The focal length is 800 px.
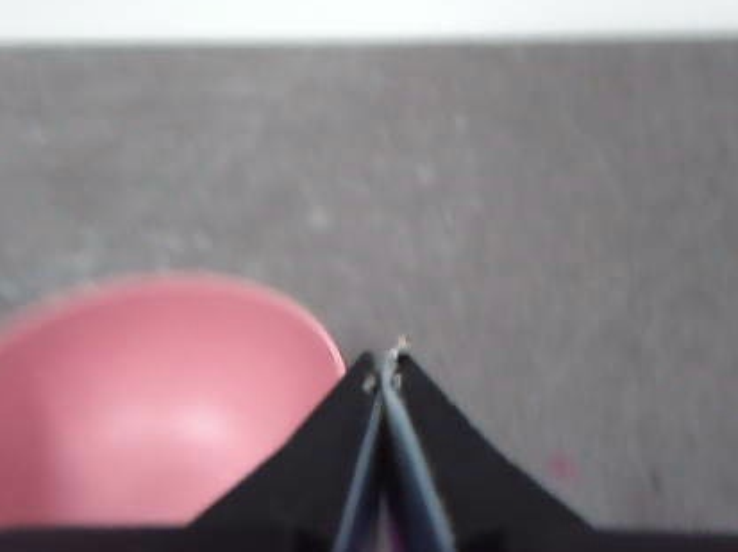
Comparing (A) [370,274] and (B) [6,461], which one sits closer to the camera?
(B) [6,461]

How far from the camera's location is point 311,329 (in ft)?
1.053

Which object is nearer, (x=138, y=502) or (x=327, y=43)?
(x=138, y=502)

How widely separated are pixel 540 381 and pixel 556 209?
152mm

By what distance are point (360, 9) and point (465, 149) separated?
0.266 metres

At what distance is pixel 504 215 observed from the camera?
50.2cm

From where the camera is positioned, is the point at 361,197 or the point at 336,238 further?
the point at 361,197

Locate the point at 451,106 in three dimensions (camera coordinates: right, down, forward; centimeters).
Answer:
(6.6, -13.6, 63.7)

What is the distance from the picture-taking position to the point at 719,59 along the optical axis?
67.0 centimetres

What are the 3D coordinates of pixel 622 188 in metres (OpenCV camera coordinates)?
(0.164, -0.057, 0.515)

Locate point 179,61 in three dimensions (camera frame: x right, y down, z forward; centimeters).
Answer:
(-18.1, -20.5, 76.1)

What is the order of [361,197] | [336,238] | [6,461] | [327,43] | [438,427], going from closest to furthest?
[438,427] → [6,461] → [336,238] → [361,197] → [327,43]

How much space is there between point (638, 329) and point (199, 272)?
249mm

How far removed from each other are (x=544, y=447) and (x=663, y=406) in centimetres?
6.1

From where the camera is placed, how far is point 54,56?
2.626 ft

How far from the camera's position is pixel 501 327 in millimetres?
418

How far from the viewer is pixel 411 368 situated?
4.87 inches

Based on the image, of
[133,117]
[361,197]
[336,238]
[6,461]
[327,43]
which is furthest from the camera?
[327,43]

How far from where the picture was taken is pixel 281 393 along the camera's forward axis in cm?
34.0

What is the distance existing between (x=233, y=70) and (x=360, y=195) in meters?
0.267

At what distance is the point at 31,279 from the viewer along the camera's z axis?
19.19 inches

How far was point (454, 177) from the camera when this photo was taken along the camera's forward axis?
1.793ft

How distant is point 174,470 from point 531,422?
0.158 meters
